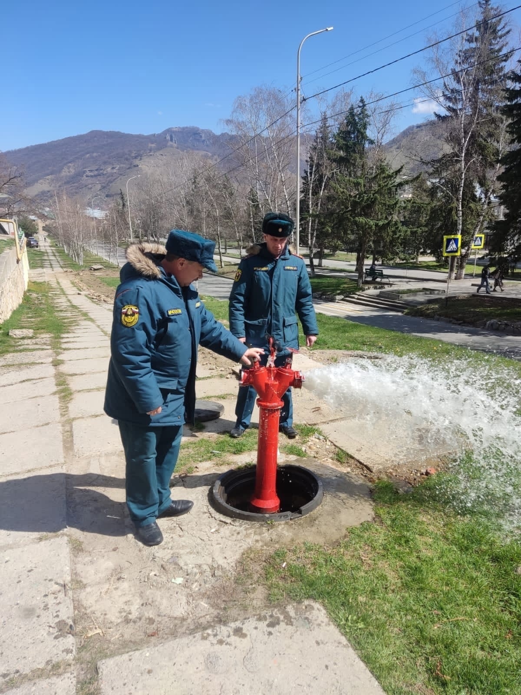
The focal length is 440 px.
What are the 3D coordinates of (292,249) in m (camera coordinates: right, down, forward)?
(0.28, -0.86, 3.84)

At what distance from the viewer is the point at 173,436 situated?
2.56 metres

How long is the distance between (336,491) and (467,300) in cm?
1646

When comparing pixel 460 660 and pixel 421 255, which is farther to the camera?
pixel 421 255

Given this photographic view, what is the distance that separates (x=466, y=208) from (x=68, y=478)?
94.8 feet

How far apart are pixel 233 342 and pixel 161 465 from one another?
2.84 ft

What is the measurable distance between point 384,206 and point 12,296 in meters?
17.1

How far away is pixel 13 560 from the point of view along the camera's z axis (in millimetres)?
2344

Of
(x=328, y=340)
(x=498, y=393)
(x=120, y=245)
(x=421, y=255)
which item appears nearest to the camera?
(x=498, y=393)

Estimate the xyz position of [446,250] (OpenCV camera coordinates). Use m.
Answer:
(6.65, -3.47, 15.66)

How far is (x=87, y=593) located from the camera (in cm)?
214

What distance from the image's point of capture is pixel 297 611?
203 cm

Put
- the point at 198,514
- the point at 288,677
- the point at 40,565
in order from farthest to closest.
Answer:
the point at 198,514 → the point at 40,565 → the point at 288,677

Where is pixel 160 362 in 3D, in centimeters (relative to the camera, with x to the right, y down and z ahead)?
(-54, 8, 235)

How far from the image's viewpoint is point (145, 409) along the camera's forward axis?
87.2 inches

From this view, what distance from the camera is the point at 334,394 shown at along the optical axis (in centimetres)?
511

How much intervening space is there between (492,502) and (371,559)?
3.70 ft

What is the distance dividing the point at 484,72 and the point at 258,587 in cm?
2944

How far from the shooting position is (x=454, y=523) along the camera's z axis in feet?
8.80

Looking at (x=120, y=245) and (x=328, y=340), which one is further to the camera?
(x=120, y=245)

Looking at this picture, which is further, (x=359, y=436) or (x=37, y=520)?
(x=359, y=436)

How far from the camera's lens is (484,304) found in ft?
53.0

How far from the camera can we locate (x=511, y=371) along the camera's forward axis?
661cm
